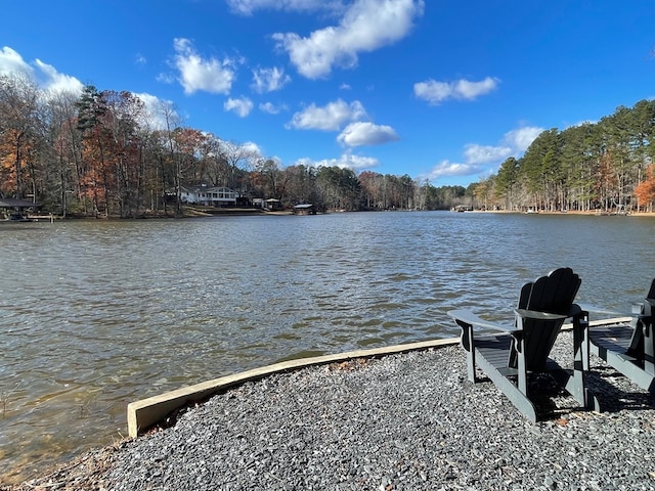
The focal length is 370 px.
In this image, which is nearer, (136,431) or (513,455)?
(513,455)

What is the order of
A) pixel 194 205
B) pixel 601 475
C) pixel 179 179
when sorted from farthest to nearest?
pixel 194 205 > pixel 179 179 > pixel 601 475

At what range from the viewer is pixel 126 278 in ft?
37.0

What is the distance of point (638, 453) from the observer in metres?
2.39

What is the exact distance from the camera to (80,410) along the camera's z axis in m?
3.90

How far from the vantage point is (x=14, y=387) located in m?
4.44

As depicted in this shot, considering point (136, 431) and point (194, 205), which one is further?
point (194, 205)

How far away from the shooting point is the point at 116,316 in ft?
24.4

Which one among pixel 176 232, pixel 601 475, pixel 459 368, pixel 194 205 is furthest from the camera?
pixel 194 205

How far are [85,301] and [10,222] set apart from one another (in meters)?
42.6

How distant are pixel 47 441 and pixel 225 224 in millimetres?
42710

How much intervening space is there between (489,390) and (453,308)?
475 cm

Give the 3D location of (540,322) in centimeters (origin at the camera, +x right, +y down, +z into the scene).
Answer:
(170, 62, 297)

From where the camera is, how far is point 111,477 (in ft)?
7.97

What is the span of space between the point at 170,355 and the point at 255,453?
3.41 m

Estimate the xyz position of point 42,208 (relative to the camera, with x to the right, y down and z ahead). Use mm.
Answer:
(-38777, -5082, 50719)

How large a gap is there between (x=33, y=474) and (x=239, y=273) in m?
9.63

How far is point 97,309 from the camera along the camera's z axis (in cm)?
795

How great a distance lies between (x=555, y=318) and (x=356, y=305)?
563 cm

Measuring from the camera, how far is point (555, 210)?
79.9m

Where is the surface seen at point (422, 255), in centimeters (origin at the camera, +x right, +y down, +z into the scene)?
(440, 45, 1733)

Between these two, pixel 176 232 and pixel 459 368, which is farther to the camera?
pixel 176 232

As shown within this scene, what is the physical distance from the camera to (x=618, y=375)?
11.9 ft
